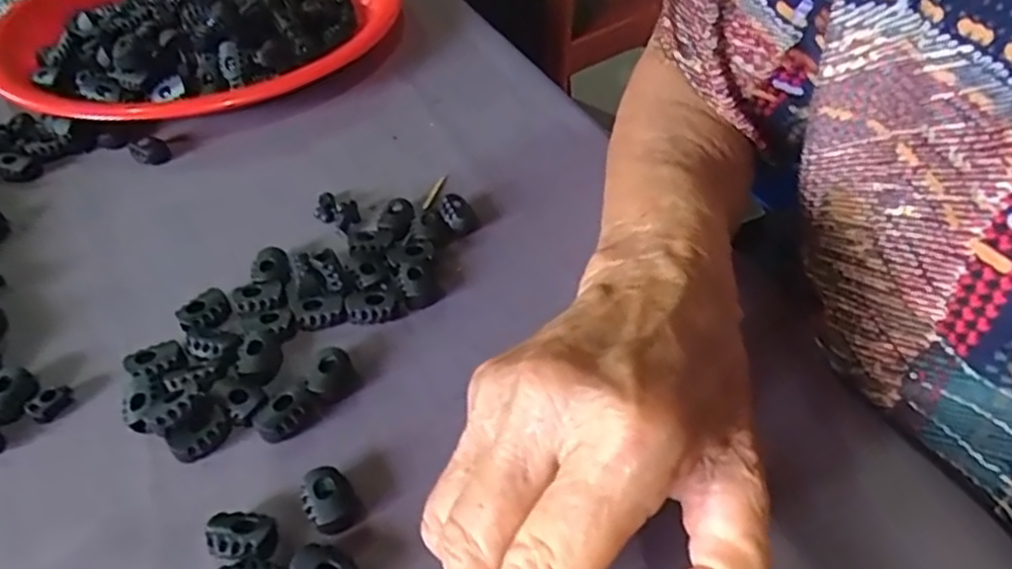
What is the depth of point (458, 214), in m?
0.342
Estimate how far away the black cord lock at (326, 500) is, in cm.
24.3
